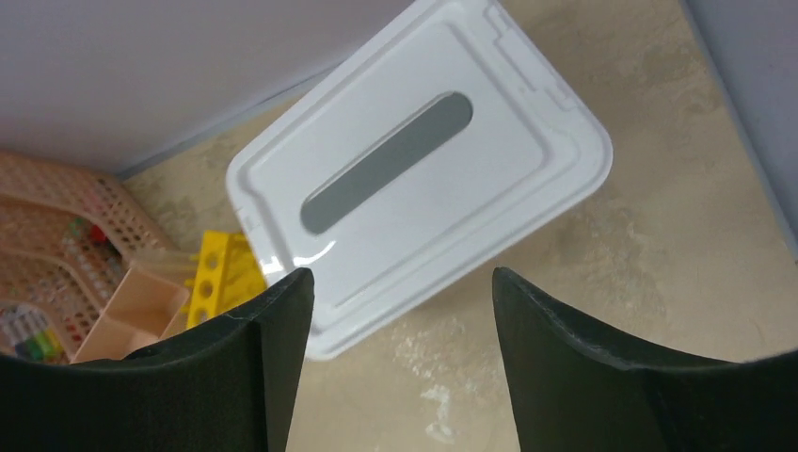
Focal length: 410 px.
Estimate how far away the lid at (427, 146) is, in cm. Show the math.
Physical size ≈ 28.4 cm
Edges: (258, 256), (551, 66)
Apparent size = √((551 − 258)² + (256 − 66)²) = 349 px
Depth = focal length × physical size ÷ apparent size = 410 × 28.4 ÷ 349 = 33.4 cm
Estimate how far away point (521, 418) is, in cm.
11.2
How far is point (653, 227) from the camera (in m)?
0.390
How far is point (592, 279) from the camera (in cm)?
40.4
